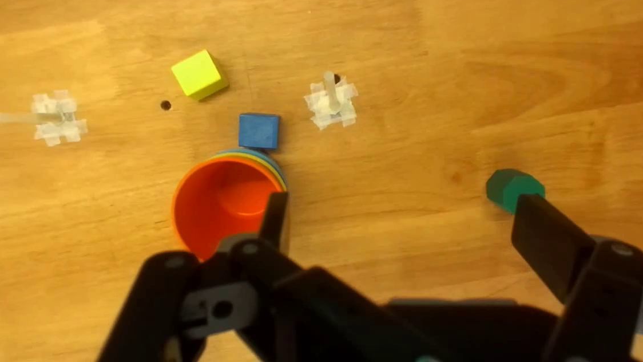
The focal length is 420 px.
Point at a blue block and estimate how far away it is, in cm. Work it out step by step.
Position in the image: (257, 125)
Edge pixels: (239, 129), (278, 132)
Apparent size = √((278 - 239)² + (132 - 129)²) = 39 px
True size ≈ 3.4 cm
Depth = focal length · true size / apparent size = 420 · 3.4 / 39 = 36.6 cm
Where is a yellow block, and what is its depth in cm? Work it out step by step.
Position in the image: (201, 79)
Edge pixels: (180, 86), (217, 66)
Apparent size = √((217 - 180)² + (86 - 66)²) = 42 px
True size ≈ 3.6 cm
Depth = focal length · true size / apparent size = 420 · 3.6 / 42 = 36.0 cm
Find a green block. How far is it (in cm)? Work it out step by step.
Position in the image: (511, 183)
Edge pixels: (502, 207), (527, 173)
Apparent size = √((527 - 502)² + (207 - 173)²) = 42 px
True size ≈ 3.7 cm
Depth = focal length · true size / apparent size = 420 · 3.7 / 42 = 37.0 cm
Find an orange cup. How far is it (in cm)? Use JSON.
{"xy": [224, 189], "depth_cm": 38.1}
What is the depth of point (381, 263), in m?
0.42
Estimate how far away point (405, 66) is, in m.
0.39
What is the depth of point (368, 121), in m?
0.40
